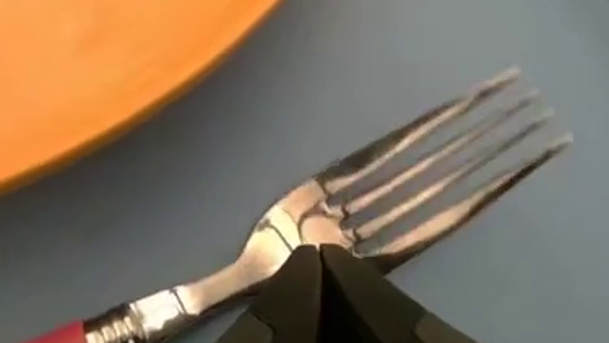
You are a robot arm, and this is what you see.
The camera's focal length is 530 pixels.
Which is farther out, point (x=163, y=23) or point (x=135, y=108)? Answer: Point (x=163, y=23)
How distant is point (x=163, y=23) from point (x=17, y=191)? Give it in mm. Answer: 49 mm
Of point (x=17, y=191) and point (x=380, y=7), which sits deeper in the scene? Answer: Point (x=380, y=7)
